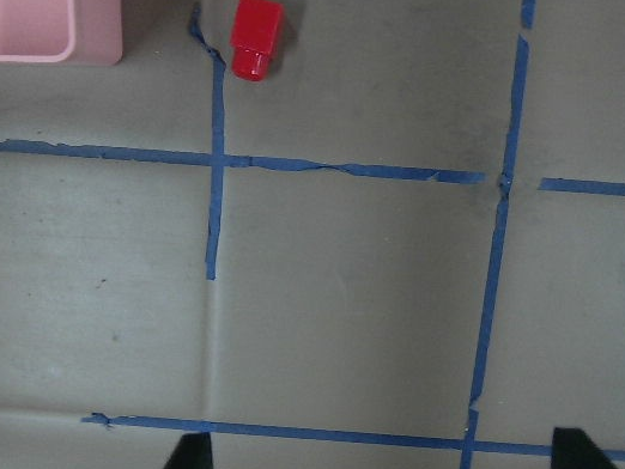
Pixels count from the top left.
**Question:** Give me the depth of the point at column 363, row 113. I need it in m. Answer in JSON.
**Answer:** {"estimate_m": 0.449}

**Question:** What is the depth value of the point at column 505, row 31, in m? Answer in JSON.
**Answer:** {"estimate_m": 0.432}

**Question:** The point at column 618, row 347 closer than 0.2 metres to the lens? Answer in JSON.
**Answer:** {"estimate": false}

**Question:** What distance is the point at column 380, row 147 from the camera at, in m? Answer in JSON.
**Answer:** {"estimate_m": 0.454}

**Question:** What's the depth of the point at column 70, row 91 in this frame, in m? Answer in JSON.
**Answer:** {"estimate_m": 0.460}

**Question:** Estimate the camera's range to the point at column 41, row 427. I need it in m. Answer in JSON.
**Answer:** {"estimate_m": 0.517}

